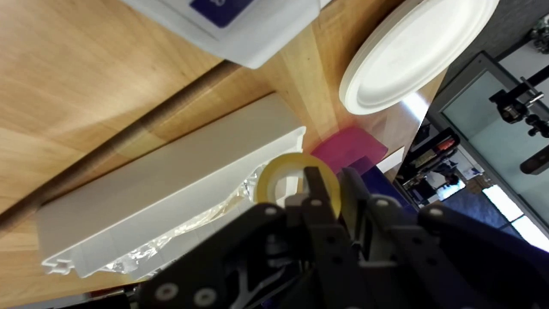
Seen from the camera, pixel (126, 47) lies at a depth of 6.0 inches.
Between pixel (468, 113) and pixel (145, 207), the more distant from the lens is pixel (468, 113).
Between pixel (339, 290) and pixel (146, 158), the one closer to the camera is pixel (339, 290).
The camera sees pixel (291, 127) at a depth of 9.3 inches.
